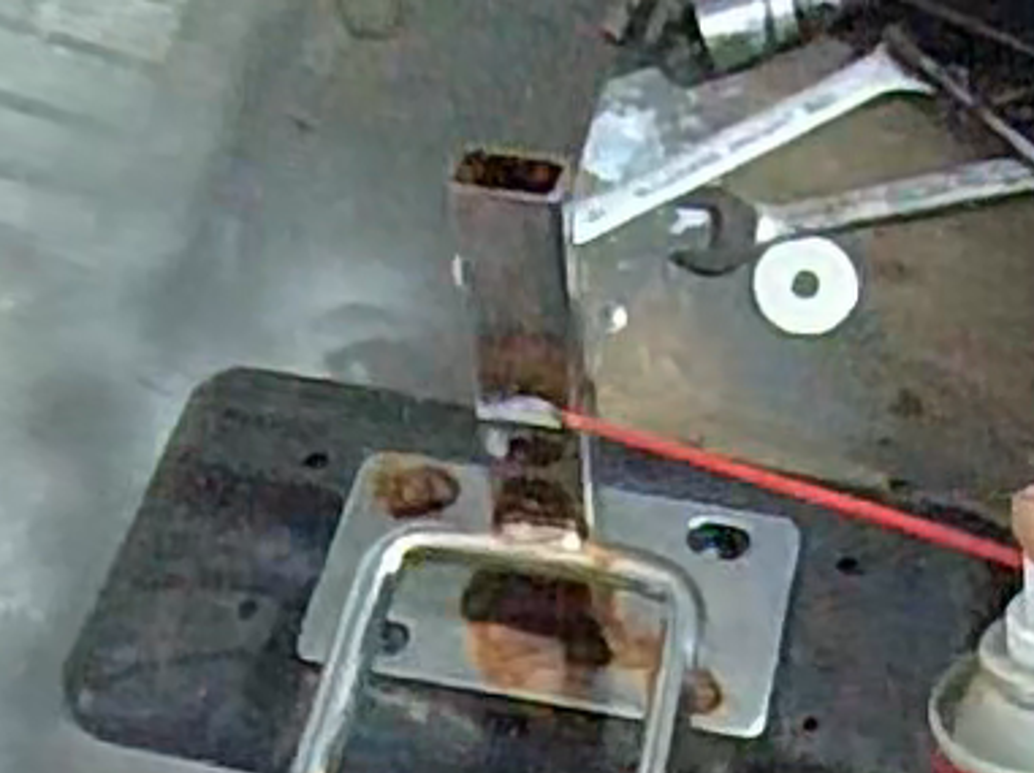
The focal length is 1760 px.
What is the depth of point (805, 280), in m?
0.52
